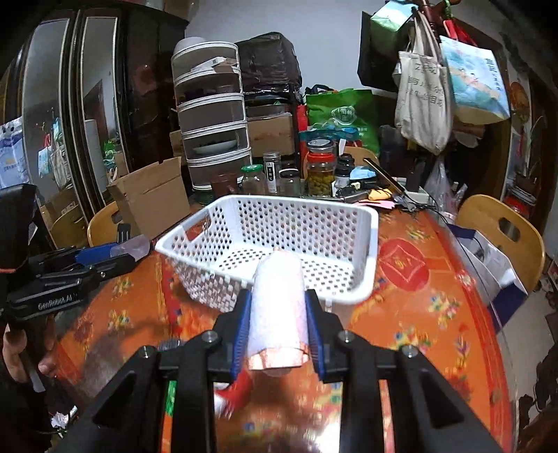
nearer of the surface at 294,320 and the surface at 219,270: the surface at 294,320
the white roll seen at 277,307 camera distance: 0.103 m
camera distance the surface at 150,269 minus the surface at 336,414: 0.271 m
